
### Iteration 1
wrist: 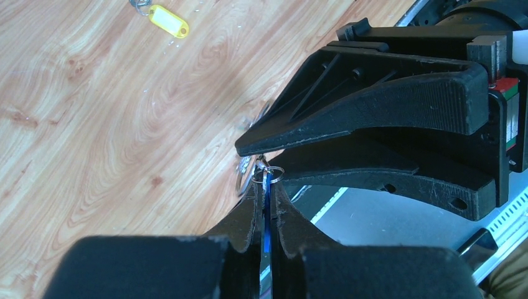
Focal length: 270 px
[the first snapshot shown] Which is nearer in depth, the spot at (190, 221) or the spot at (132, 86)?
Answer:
the spot at (132, 86)
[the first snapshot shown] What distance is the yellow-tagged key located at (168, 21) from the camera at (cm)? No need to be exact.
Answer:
32cm

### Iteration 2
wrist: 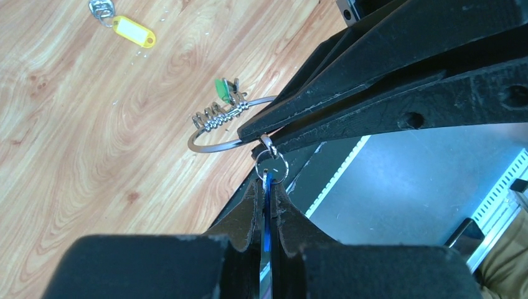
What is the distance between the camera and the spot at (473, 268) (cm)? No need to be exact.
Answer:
62cm
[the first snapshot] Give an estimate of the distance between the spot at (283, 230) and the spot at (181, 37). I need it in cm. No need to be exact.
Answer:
32cm
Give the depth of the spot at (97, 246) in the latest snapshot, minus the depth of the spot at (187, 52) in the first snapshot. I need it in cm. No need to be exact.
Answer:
-30cm
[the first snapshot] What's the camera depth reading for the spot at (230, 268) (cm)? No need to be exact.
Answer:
4cm
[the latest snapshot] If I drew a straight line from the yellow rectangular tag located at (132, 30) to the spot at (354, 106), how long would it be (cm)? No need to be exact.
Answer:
31cm
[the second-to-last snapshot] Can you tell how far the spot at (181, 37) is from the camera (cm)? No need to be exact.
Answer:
33cm
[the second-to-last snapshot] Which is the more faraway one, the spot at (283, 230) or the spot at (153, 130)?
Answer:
the spot at (153, 130)
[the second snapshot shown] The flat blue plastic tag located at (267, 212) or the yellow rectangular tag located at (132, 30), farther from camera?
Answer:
the yellow rectangular tag
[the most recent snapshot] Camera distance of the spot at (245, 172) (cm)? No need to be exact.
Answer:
40cm
